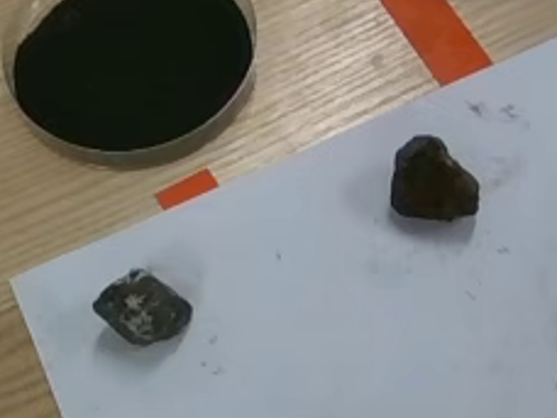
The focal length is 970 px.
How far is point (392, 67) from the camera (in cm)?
32.6
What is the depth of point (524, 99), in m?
0.315
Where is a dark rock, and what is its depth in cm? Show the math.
Position in the image: (428, 189)
Opposite edges: (434, 138), (434, 218)
Size in the image = 218 − 138 = 80 px
Physical size ≈ 2.4 cm
Distance from the camera = focal length × physical size / size in the image = 970 × 2.4 / 80 = 29.1 cm
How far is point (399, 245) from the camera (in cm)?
29.8
